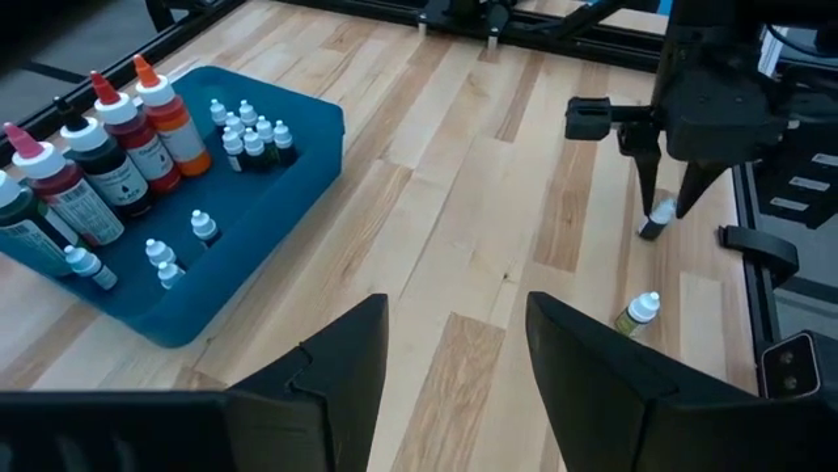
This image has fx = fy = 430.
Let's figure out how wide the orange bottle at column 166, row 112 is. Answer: 1.3 inches.
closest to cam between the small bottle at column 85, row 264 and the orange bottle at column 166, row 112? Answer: The small bottle.
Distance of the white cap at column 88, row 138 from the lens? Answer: 13.0 inches.
